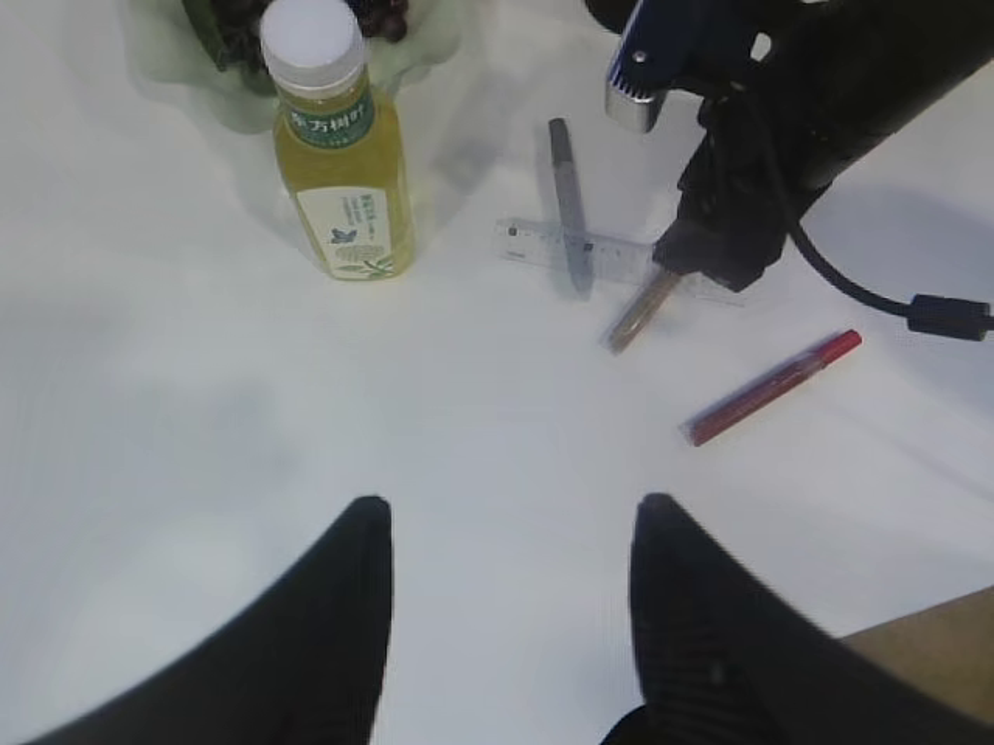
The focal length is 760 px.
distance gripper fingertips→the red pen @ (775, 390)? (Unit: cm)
Approximately 39.4 cm.
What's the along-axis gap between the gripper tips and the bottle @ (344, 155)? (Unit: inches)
Looks like 10.5 in.
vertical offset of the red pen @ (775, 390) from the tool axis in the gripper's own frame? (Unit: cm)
Shift 12.3 cm down.
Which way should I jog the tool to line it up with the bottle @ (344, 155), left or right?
For the bottle @ (344, 155), it's left.
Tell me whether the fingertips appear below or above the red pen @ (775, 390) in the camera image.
The fingertips appear below the red pen @ (775, 390) in the camera image.
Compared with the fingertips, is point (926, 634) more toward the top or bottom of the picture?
Point (926, 634) is nearer the bottom of the picture than the fingertips.
